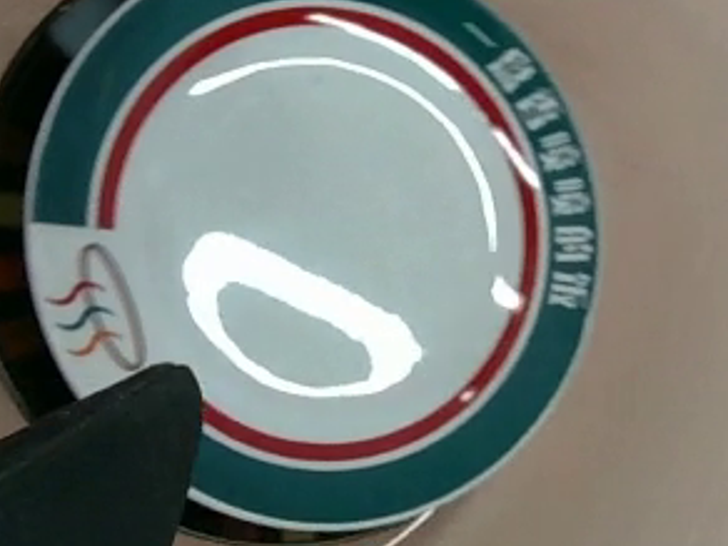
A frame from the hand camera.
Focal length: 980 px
How far is pixel <632, 86> from me, looking through this camera? In cm, please. Roughly is fine. Approximately 47 centimeters.
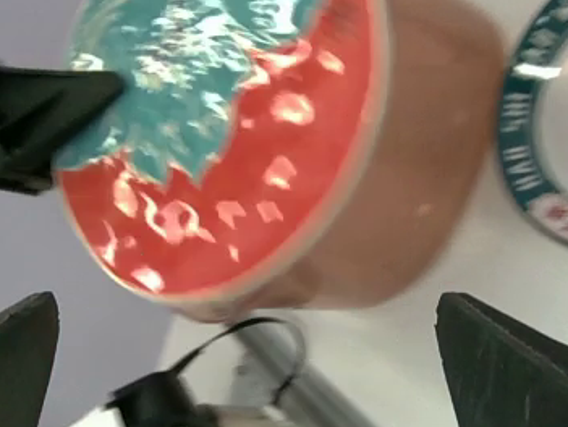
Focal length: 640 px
How far is pixel <319, 65> from me, looking through this camera? In cm, please. Roughly is fine. Approximately 29 centimeters.
